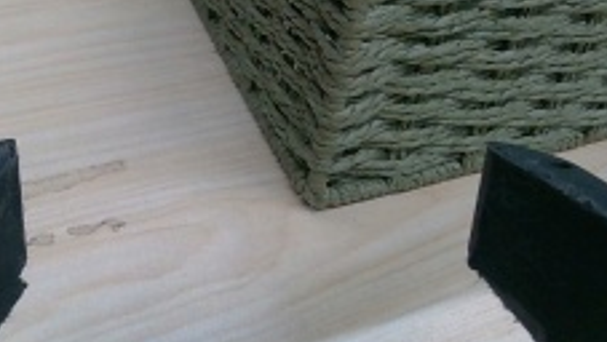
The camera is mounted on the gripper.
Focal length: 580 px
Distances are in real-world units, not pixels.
- What is the distance between the spot at x=544, y=255 and the spot at x=25, y=44, measured point to point?
- 243 millimeters
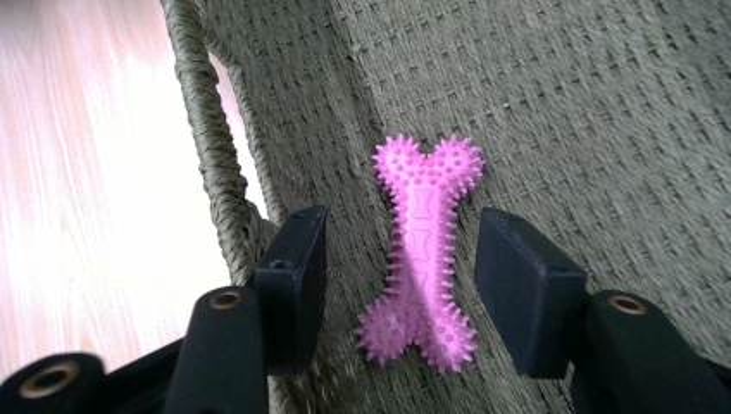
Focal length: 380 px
- What is the distance between the spot at x=35, y=159 and the spot at x=345, y=118, measured point to point?
- 238 millimeters
